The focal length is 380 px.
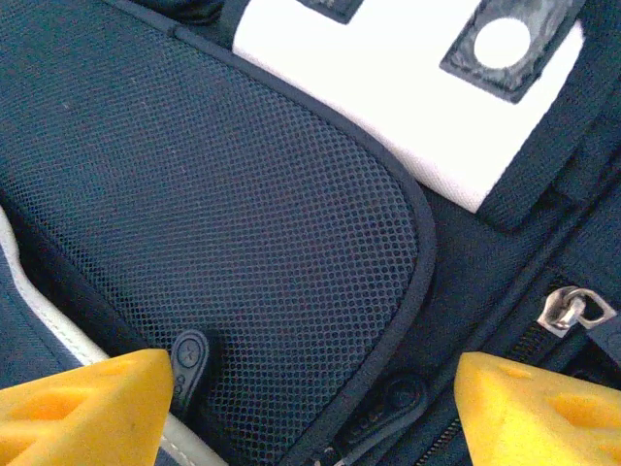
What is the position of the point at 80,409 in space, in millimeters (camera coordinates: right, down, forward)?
(-39, 30, 64)

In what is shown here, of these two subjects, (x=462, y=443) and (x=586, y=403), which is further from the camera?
(x=462, y=443)

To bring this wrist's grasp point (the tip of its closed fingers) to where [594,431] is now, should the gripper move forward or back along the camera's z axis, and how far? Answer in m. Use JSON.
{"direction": "back", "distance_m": 0.034}

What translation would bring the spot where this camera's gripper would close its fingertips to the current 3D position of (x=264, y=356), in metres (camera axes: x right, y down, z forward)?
(-0.016, 0.006, 0.028)

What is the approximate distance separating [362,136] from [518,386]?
86 millimetres

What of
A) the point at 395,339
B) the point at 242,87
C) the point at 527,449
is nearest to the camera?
the point at 527,449

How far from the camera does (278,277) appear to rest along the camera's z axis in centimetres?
12.6

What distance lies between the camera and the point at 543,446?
2.37 inches

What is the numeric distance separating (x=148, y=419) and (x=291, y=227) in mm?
70

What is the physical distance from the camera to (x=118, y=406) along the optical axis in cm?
7.0

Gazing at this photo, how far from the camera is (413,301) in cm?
11.1

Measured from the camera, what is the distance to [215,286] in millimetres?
133

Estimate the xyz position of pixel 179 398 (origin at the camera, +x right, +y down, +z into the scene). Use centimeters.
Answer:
(-4.0, 5.1, 11.8)

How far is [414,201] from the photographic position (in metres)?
0.117

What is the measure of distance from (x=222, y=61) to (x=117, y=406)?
131 millimetres

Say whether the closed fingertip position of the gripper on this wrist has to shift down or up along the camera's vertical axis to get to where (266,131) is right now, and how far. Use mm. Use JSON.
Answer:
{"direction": "up", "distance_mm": 71}

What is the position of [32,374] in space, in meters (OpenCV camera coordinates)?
(-0.108, 0.055, 0.147)

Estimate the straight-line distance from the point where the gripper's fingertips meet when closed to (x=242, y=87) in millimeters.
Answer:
109

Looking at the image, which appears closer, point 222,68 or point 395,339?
point 395,339

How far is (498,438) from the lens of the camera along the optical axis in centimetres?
7.4

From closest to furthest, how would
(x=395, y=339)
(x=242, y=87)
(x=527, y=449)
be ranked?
1. (x=527, y=449)
2. (x=395, y=339)
3. (x=242, y=87)

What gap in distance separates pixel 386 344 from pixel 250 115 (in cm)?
9.5

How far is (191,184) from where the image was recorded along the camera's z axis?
14.7 cm

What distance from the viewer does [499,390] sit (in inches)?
2.92

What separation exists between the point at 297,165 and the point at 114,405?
0.295ft

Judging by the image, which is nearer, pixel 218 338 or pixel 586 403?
pixel 586 403
